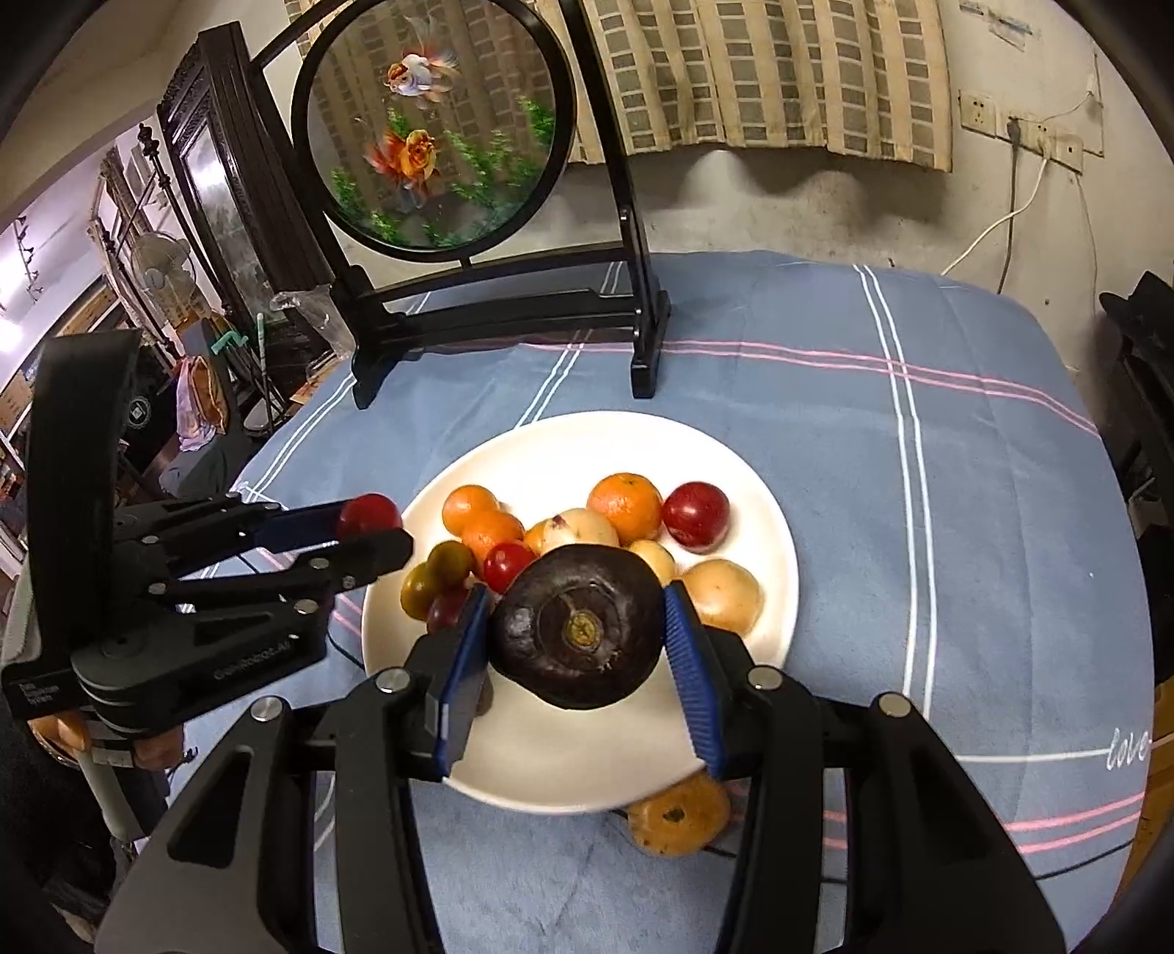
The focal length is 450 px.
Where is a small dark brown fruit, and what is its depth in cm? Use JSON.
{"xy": [577, 630], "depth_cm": 10.9}
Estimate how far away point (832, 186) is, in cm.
67.8
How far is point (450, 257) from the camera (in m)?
0.394
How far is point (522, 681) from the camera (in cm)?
10.8
